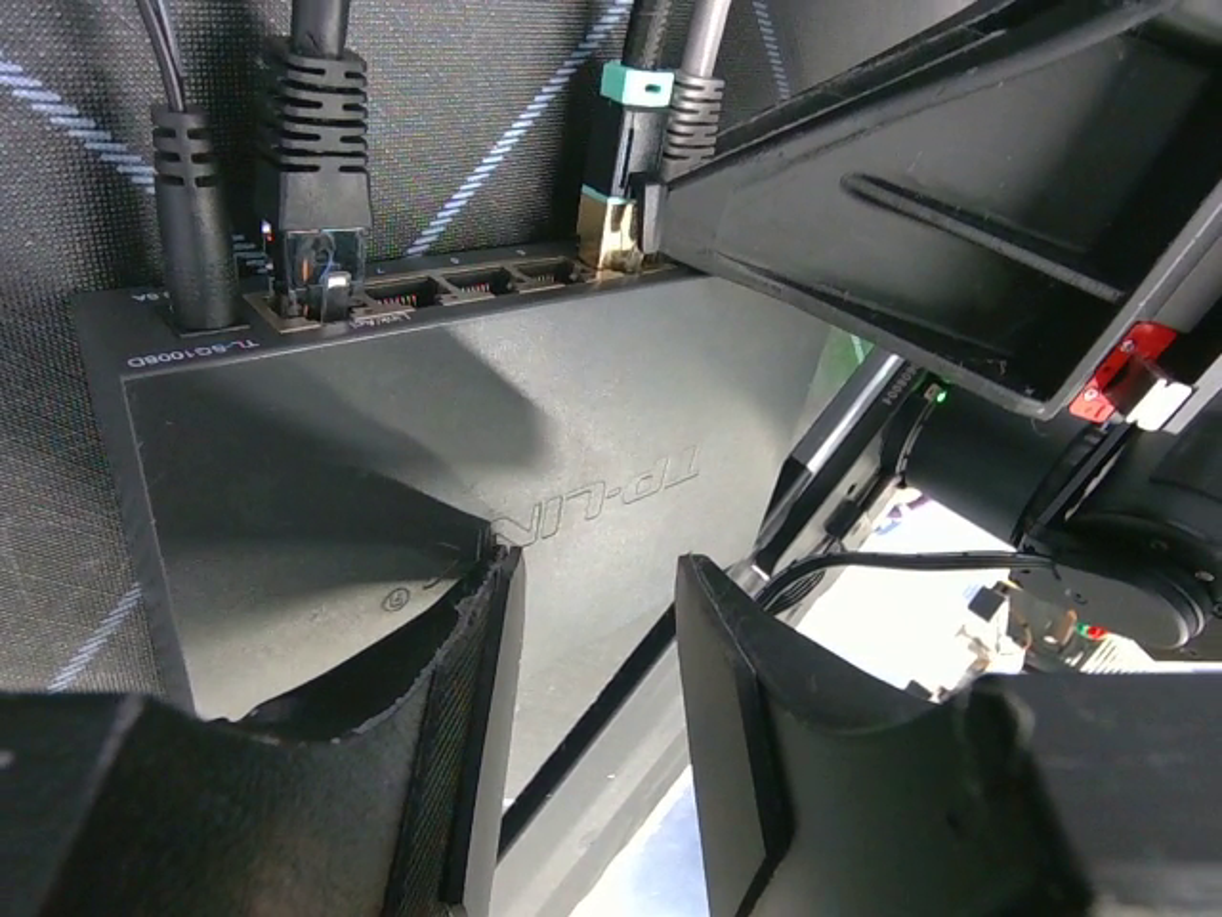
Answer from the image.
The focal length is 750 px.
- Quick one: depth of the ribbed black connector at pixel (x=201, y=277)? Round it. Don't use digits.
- Nine centimetres.
